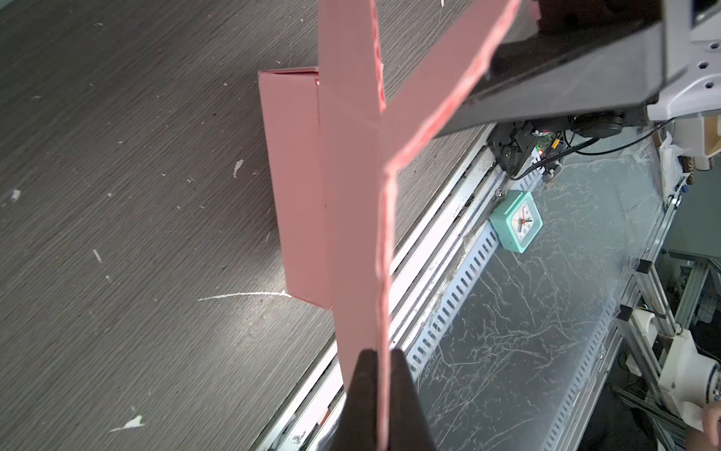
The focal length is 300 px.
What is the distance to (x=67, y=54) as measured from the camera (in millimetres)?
210

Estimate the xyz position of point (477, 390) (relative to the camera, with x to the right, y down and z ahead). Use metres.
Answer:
(0.168, 0.217, 0.442)

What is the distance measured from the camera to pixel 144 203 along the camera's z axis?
243 millimetres

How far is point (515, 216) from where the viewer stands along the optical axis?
1.279 feet

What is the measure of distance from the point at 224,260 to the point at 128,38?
0.173m

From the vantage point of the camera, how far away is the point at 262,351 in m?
0.303

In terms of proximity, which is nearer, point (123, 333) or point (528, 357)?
point (123, 333)

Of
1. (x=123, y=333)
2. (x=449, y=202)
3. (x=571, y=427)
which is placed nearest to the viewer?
(x=123, y=333)

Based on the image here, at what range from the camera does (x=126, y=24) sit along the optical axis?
22.0 centimetres

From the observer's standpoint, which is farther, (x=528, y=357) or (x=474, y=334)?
(x=528, y=357)

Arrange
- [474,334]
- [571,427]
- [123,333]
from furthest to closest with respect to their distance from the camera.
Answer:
1. [571,427]
2. [474,334]
3. [123,333]

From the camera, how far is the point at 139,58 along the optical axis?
8.94 inches

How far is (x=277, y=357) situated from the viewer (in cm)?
31.0

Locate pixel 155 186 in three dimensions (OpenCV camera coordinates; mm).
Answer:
(-159, -29, 245)

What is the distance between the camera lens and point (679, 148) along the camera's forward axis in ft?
2.024

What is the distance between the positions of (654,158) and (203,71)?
0.854 metres

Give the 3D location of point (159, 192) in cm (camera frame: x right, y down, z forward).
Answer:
(-15.7, -2.5, 24.6)

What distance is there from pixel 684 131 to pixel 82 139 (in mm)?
989

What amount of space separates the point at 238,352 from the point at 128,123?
0.651 feet

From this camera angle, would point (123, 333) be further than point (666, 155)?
No

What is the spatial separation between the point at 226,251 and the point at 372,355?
0.223 m

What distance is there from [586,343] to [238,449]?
597mm

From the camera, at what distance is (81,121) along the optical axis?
0.220 meters
